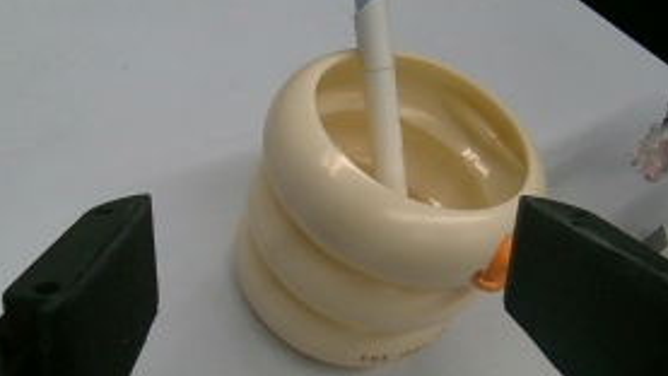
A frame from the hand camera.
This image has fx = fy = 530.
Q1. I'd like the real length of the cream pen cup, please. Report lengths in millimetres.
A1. 126 millimeters

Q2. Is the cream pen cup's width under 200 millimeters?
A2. yes

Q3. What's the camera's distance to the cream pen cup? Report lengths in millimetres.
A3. 160 millimeters

